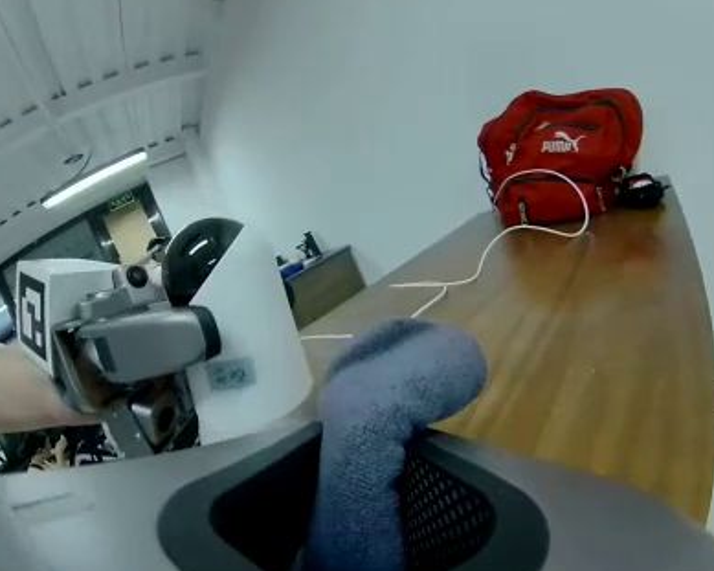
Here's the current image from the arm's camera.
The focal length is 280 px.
From where the picture was taken, the cloth at (375, 467) is about 7.9 cm away.
The distance between the camera and the point at (601, 382) comes out to 15.9 cm.
Between the point at (538, 324) and the point at (327, 105), the one that lies farther from the camera is the point at (327, 105).
The extra depth of the point at (434, 78) over the point at (390, 314) is 38.6 cm.
The 3D distance between the point at (434, 78) and the cloth at (375, 467) comes to 114.7 cm.
From where the picture was taken, the point at (147, 210) is about 371.6 cm away.
The direct distance between the point at (538, 324) and the point at (390, 314) works out to 24.6 cm.
The point at (142, 234) has a depth from the camera of 369.1 cm.
